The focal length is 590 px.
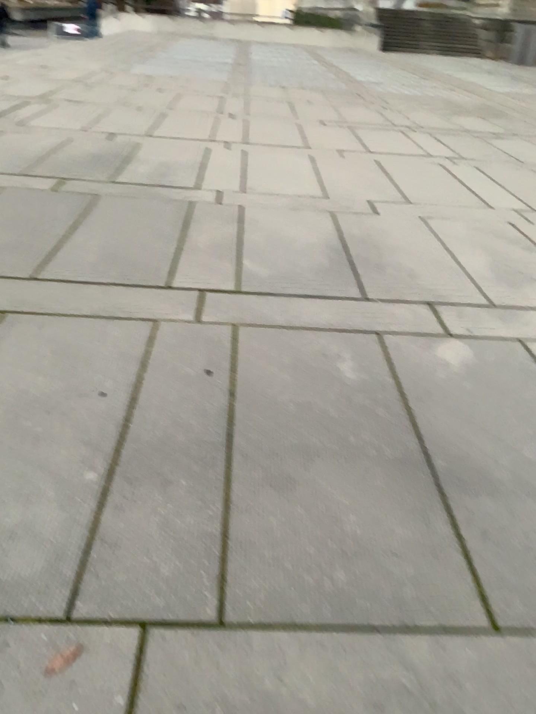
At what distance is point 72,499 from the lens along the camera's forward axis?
1894mm

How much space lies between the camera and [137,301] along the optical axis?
3189mm

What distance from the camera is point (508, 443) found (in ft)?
7.67

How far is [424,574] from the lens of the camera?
1746 millimetres

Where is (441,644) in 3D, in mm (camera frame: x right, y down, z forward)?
(457, 775, 1552)

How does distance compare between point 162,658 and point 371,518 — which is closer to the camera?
point 162,658

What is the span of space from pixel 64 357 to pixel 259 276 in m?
1.40

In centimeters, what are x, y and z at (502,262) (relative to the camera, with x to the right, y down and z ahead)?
(168, -62, 423)

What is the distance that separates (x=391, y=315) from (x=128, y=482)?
1854 mm

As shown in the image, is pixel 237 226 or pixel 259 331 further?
pixel 237 226

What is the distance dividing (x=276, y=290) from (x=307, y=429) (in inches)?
52.0

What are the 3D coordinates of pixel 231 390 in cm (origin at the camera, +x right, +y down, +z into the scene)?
(-15, 18, 251)

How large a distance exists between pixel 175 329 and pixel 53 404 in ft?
2.60

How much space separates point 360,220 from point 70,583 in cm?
386

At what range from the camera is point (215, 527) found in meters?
1.84

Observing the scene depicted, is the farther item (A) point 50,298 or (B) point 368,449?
(A) point 50,298

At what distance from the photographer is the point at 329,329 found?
10.1 feet

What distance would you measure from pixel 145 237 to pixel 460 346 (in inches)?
88.6

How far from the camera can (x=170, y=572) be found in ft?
5.51

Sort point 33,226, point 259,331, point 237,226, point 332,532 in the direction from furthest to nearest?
point 237,226 > point 33,226 > point 259,331 > point 332,532

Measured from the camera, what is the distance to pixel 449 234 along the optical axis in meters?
4.70

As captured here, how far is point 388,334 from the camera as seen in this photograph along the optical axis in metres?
3.08

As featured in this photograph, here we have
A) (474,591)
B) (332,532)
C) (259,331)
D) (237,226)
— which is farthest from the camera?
(237,226)
